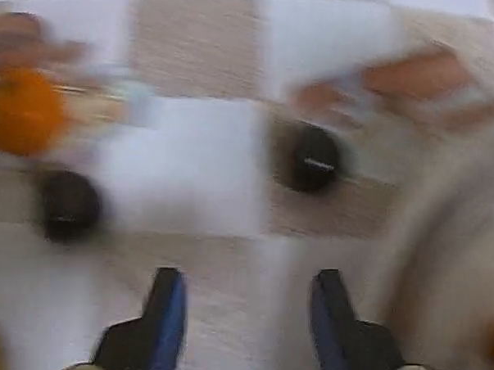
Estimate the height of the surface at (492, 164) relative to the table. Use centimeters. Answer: roughly 2.5 centimetres
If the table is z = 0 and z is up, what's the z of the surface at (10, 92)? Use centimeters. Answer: roughly 3.2 centimetres
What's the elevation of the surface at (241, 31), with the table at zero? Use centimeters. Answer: roughly 0.0 centimetres
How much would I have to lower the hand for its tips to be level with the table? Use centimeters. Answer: roughly 5.8 centimetres
